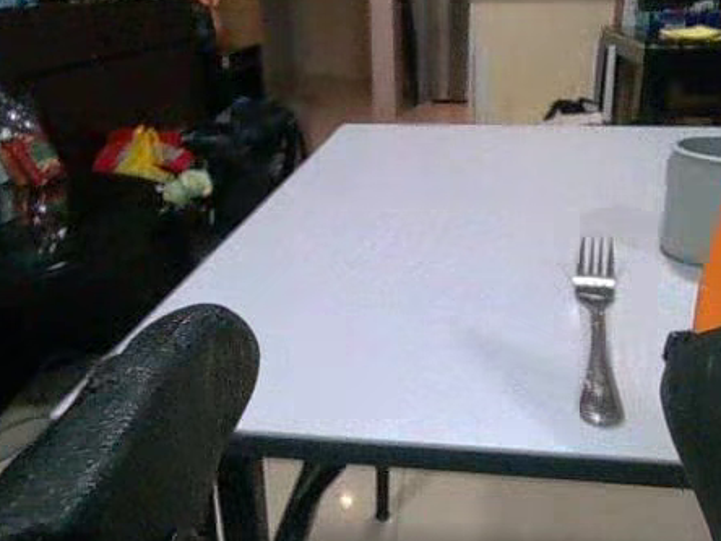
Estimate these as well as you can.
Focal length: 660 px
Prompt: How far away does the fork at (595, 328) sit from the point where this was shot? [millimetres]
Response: Somewhere near 388 mm.

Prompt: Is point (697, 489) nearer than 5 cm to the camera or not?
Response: no

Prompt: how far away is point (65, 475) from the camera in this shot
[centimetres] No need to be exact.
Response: Somewhere near 6 cm.

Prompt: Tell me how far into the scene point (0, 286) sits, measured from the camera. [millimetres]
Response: 1121 mm.

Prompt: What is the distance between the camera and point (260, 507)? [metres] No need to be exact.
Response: About 0.43 m.

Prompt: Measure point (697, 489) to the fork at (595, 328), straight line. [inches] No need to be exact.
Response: approx 12 in

